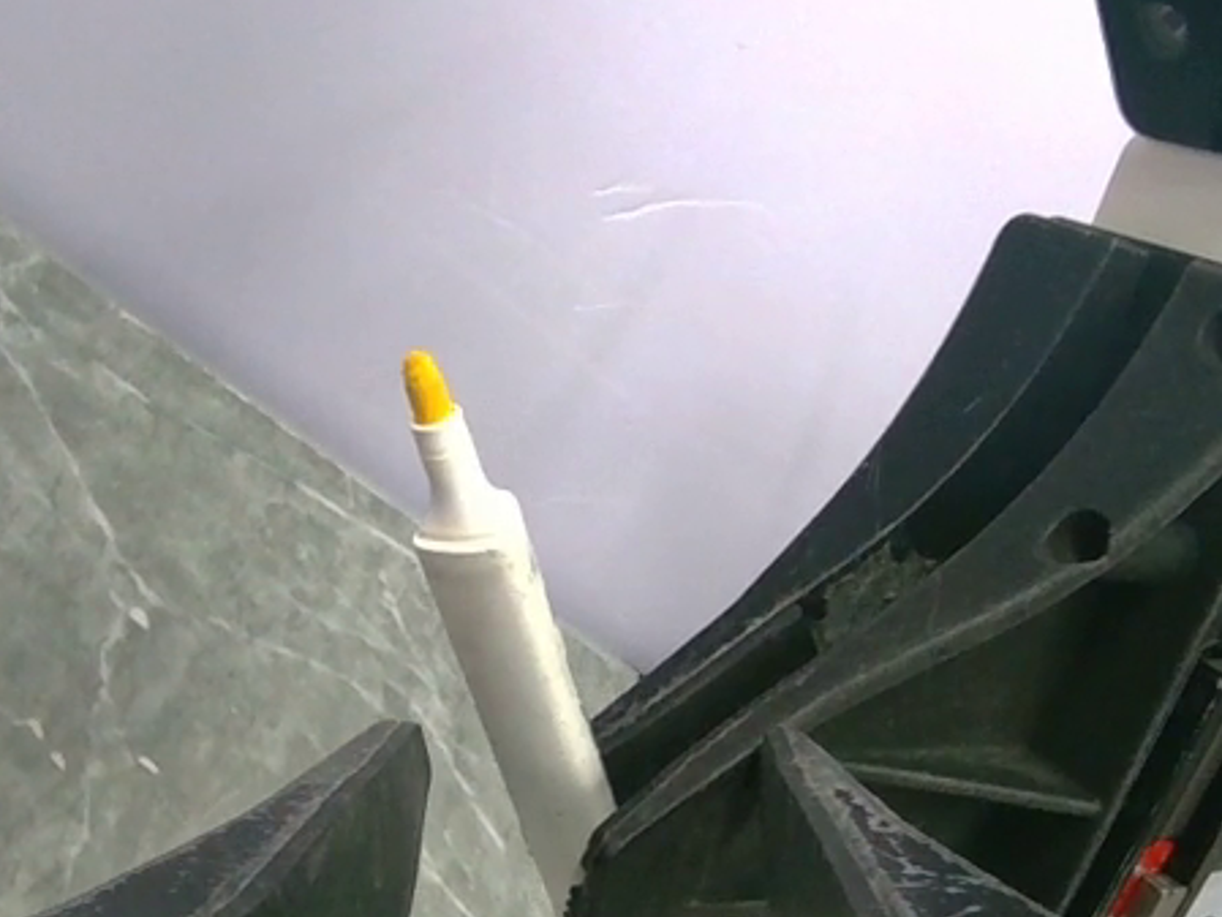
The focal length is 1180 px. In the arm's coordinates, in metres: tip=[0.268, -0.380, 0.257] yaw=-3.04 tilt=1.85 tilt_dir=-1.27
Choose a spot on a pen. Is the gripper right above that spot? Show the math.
Pen: at (474, 551)
Where the gripper would land: (582, 759)
Error right in the image ~ -0.028 m
Error up in the image ~ -0.009 m, after correcting for the viewing angle (in raw pixels, the point is above the landing spot)
Image right, in the arm's axes = (cos(yaw), sin(yaw)) = (cos(-3.04), sin(-3.04)) = (-0.995, -0.101)
Image up, in the arm's axes = (-sin(yaw), cos(yaw)) = (0.101, -0.995)
Move = error right * image right + error up * image up = -0.028 * (-0.995, -0.101) + (-0.009) * (0.101, -0.995) = (0.027, 0.012) m
New position = tip + move = (0.268, -0.380) + (0.027, 0.012) = (0.295, -0.368) m
Distance to move = sqrt(0.027**2 + 0.012**2) = 0.030 m
Lined up (within 0.02 m)? 0.030 >= 0.02, so no
